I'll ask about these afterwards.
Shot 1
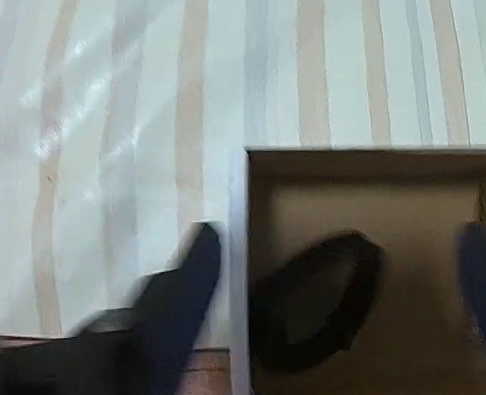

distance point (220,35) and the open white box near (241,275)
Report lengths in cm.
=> roughly 14 centimeters
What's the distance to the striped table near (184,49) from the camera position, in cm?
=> roughly 24 centimeters
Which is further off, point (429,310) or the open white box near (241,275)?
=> point (429,310)
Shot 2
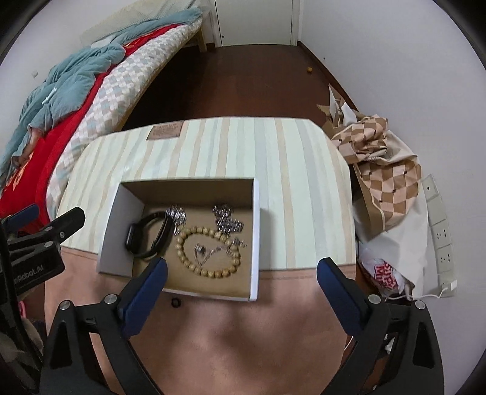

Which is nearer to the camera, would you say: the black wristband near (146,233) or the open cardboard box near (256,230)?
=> the open cardboard box
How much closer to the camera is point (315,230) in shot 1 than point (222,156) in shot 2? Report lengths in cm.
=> 6 centimeters
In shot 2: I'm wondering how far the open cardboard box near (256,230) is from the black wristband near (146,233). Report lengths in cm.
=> roughly 17 centimeters
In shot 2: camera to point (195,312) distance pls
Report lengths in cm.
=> roughly 20 centimeters
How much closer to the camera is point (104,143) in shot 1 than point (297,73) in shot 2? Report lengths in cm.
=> 94 centimeters
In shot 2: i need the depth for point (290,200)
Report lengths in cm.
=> roughly 25 centimeters
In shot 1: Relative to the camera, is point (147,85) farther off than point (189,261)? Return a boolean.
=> true
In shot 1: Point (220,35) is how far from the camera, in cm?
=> roughly 24 centimeters
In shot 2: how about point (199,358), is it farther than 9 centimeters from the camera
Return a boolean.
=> true
